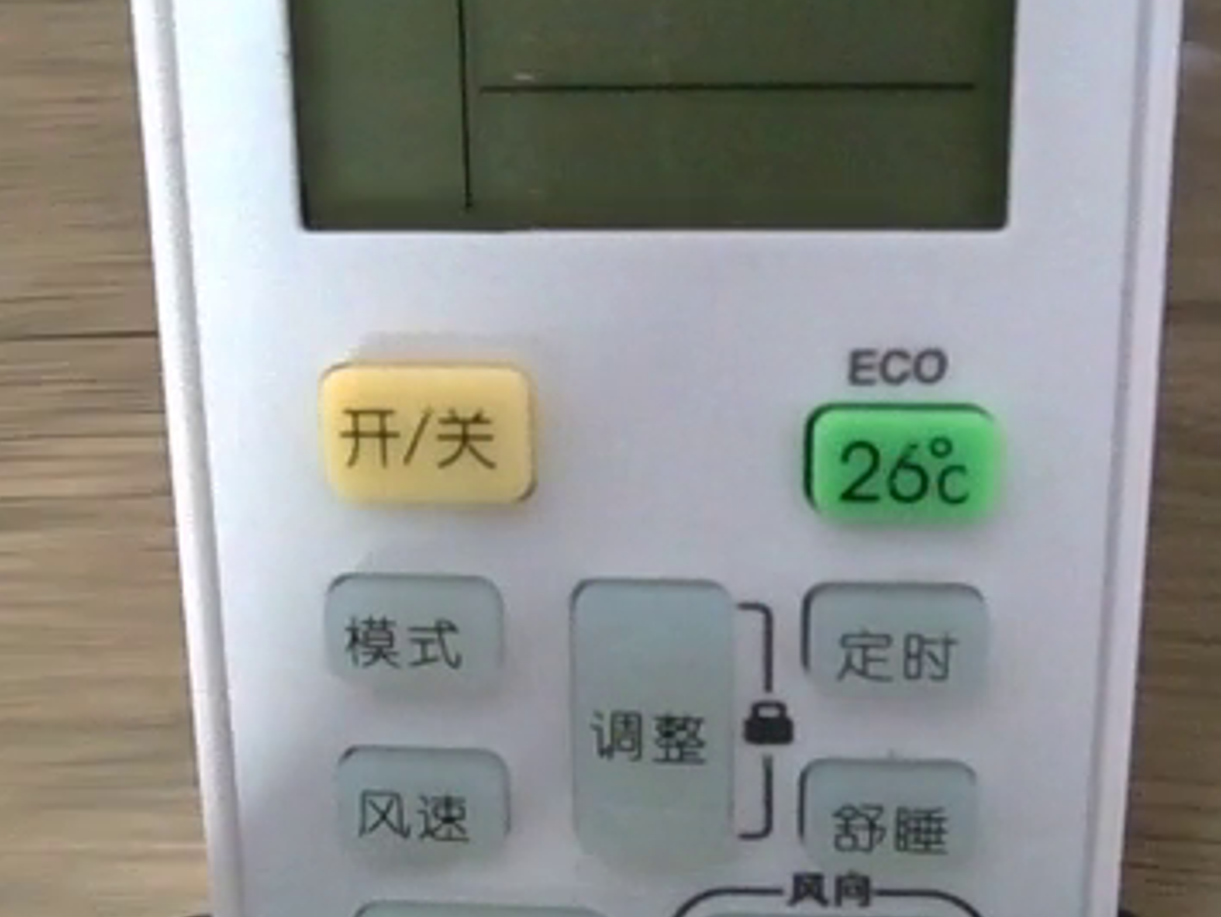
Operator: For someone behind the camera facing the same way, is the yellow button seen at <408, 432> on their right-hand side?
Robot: no
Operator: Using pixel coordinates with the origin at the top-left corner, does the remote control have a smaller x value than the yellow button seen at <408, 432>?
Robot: no
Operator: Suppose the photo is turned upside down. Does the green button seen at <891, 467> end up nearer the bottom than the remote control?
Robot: no
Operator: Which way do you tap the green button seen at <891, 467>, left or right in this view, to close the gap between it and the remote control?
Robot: left
